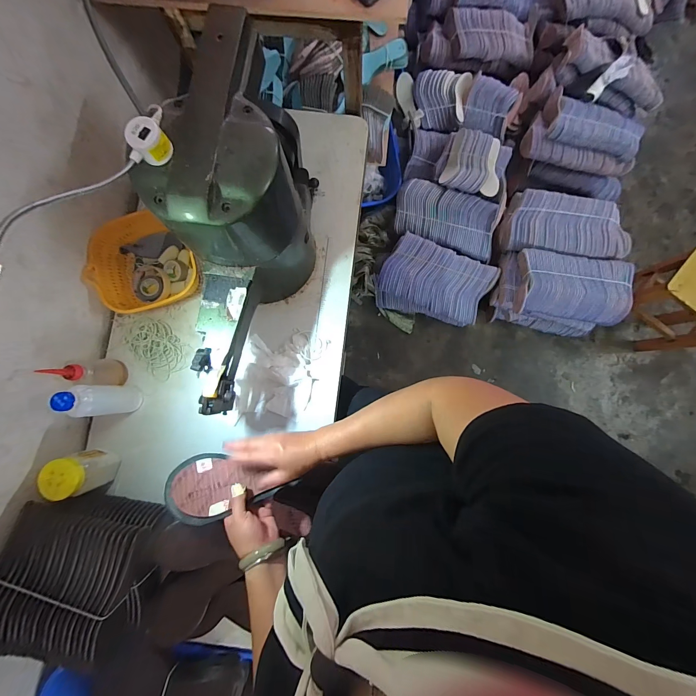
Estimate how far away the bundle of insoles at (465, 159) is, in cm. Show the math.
Endpoints: (469, 129), (469, 194)
Real size: about 25.3 cm
Apparent size = 194 - 129 = 65 px
Focal length: about 310 px
Depth = focal length * real size / apparent size = 310 * 25.3 / 65 = 120.7 cm
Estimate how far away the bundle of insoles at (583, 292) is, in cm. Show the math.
Endpoints: (522, 281), (633, 295)
Real size: about 40.8 cm
Apparent size = sqrt((633 - 522)^2 + (295 - 281)^2) = 112 px
Depth = focal length * real size / apparent size = 310 * 40.8 / 112 = 112.9 cm
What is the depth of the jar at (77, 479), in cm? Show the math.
Endpoints: (36, 485), (120, 462)
Real size: about 17.0 cm
Apparent size = sqrt((120 - 36)^2 + (485 - 462)^2) = 87 px
Depth = focal length * real size / apparent size = 310 * 17.0 / 87 = 60.6 cm
